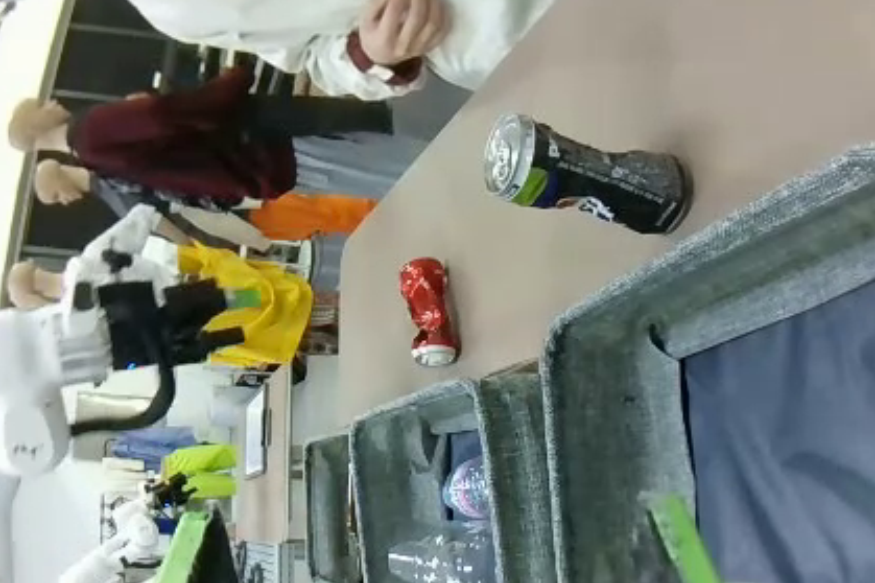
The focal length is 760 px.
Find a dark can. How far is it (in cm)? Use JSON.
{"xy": [539, 170], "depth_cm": 44.8}
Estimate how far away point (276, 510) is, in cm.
243.6
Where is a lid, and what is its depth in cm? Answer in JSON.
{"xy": [510, 141], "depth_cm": 46.2}
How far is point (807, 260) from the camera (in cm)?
35.8
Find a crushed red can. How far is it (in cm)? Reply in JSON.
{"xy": [422, 281], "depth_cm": 85.6}
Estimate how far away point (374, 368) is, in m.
1.111
